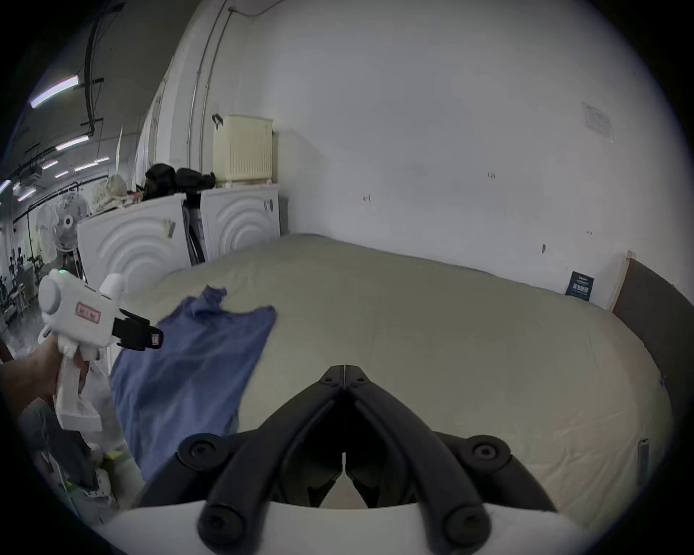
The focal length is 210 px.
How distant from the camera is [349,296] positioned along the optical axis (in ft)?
1.926

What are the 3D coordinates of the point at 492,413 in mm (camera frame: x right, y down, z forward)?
(239, 223, 232)

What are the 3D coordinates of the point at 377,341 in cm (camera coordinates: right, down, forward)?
(6.4, 13.4, 41.3)

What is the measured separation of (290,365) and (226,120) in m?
1.421

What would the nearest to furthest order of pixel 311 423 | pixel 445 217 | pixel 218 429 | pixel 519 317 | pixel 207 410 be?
pixel 311 423 → pixel 218 429 → pixel 207 410 → pixel 519 317 → pixel 445 217

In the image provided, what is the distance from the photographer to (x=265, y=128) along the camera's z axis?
1111 millimetres

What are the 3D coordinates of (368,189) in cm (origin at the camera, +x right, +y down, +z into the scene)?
(12.1, -49.2, 107.5)

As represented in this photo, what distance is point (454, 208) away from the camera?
0.877m

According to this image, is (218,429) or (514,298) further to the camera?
(514,298)

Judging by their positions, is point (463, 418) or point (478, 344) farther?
point (478, 344)

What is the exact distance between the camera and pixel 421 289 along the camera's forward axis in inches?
25.64

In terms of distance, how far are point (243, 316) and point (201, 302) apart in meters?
0.132

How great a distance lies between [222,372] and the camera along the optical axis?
0.311 m

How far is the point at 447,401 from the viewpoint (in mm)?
272

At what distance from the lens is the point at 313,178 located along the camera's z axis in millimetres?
1228

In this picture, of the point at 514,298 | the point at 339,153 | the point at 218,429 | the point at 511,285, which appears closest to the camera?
the point at 218,429

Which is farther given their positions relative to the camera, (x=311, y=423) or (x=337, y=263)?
(x=337, y=263)

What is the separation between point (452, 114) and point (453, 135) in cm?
11.7

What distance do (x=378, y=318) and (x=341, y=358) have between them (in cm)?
16.4

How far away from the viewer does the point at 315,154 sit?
1.159m

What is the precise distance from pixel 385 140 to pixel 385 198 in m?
0.326

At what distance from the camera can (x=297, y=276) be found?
70.2 cm

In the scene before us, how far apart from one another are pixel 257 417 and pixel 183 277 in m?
0.708
